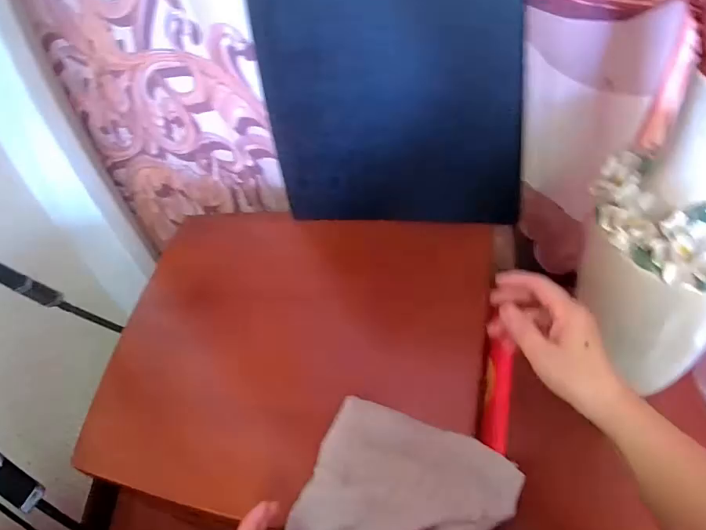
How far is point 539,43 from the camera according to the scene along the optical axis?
0.501 metres

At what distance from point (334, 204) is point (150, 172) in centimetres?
40.8

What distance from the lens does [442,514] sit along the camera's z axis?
35.7 cm

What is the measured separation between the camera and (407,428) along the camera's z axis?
0.417 meters

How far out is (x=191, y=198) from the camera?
845 mm

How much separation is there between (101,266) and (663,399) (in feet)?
3.260

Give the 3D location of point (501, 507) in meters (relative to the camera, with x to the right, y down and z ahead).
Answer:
(0.122, 0.206, 0.360)

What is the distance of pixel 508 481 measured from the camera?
375 millimetres

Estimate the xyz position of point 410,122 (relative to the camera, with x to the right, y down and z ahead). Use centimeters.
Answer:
(6.1, -16.3, 53.0)

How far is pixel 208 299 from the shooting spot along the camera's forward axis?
0.637 metres

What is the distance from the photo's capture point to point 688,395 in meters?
0.489

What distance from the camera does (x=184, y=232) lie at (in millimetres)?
714

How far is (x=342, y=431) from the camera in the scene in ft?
1.398

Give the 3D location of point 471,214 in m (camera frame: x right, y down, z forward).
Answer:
(0.152, -0.067, 0.614)

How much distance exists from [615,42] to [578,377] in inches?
15.75

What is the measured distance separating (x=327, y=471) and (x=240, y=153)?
1.694ft
